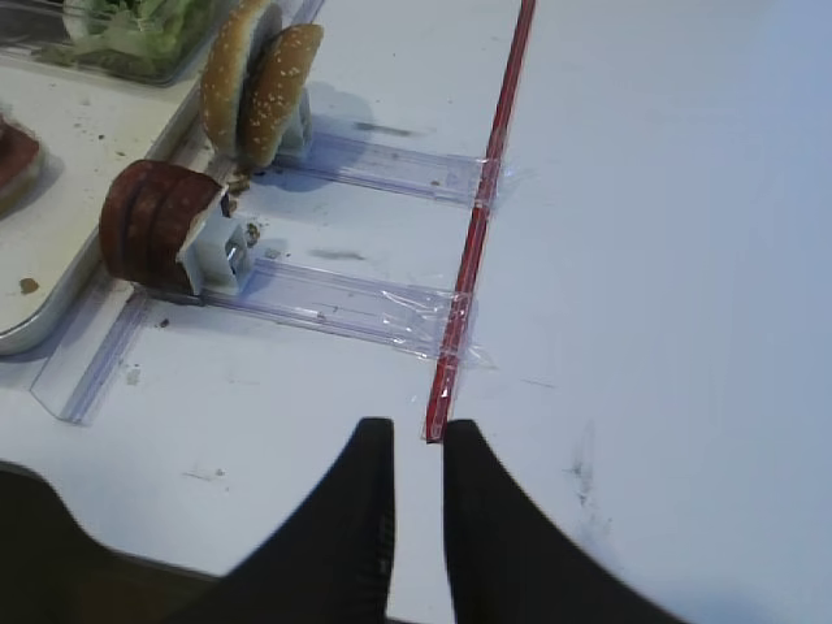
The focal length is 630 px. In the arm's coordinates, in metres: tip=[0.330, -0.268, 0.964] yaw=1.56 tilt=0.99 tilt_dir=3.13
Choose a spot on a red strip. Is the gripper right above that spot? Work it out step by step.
Red strip: at (488, 194)
Going straight down, the gripper lands at: (414, 613)
Offset right in the image ≈ 0.044 m
Offset up in the image ≈ 0.233 m
Image right, in the arm's axes = (cos(yaw), sin(yaw)) = (cos(1.56), sin(1.56)) = (0.011, 1.000)
Image up, in the arm's axes = (-sin(yaw), cos(yaw)) = (-1.000, 0.011)
Move = offset right × image right + offset up × image up = 0.044 × (0.011, 1.000) + 0.233 × (-1.000, 0.011) = (-0.233, 0.047) m
New position = tip + move = (0.330, -0.268) + (-0.233, 0.047) = (0.097, -0.221) m
Length of the move = √((-0.233)² + 0.047²) = 0.238 m
Lined up (within 0.02 m)? 0.238 ≥ 0.02, so no
